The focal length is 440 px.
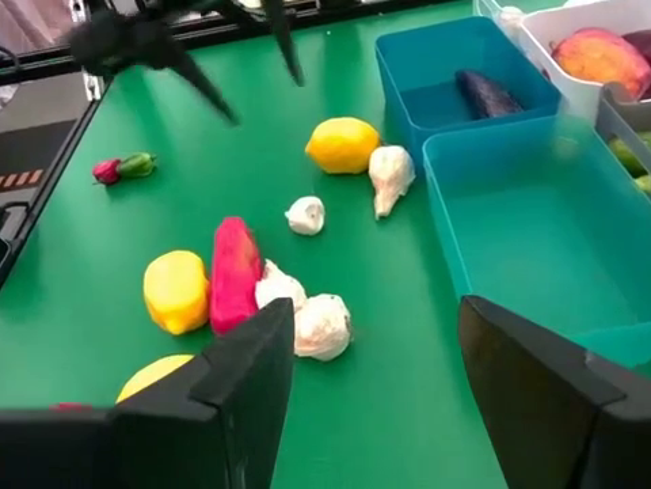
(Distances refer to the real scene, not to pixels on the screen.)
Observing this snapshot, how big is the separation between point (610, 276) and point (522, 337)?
285mm

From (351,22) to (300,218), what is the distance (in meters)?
0.440

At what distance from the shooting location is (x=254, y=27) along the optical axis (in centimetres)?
69.6

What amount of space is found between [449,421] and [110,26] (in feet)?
1.069

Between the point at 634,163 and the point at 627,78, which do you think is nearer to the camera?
the point at 634,163

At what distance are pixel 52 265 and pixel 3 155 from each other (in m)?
2.499

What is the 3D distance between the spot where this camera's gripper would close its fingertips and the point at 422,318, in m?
0.218

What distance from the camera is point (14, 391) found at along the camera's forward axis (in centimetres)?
33.1

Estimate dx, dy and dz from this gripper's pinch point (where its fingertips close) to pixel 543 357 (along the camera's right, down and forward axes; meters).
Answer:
(0.023, 0.000, -0.039)

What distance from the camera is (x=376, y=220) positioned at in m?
0.388

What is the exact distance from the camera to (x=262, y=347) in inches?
3.06

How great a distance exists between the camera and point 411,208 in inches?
15.38

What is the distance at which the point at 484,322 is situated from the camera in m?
0.089

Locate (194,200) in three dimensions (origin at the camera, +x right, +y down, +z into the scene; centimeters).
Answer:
(-13.3, -4.5, 44.8)

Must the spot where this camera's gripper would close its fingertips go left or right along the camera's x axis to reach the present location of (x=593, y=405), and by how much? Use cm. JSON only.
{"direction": "right", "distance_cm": 2.4}

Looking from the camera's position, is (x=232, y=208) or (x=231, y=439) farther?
(x=232, y=208)

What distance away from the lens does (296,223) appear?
38.1 centimetres

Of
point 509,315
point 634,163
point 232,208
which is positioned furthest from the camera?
point 232,208

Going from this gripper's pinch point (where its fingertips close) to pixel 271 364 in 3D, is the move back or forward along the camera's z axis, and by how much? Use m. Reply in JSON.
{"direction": "back", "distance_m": 0.026}

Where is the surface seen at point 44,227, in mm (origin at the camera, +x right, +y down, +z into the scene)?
(-293, -18, 459)

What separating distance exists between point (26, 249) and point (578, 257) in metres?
0.502

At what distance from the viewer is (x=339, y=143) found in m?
0.402

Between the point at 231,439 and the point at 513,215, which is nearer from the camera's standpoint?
the point at 231,439

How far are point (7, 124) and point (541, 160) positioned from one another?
3.136 m

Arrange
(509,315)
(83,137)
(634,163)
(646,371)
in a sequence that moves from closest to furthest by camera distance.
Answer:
(509,315), (646,371), (634,163), (83,137)

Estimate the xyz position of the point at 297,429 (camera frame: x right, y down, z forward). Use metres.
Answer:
(-0.018, 0.118, 0.279)

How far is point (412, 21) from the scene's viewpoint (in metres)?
0.646
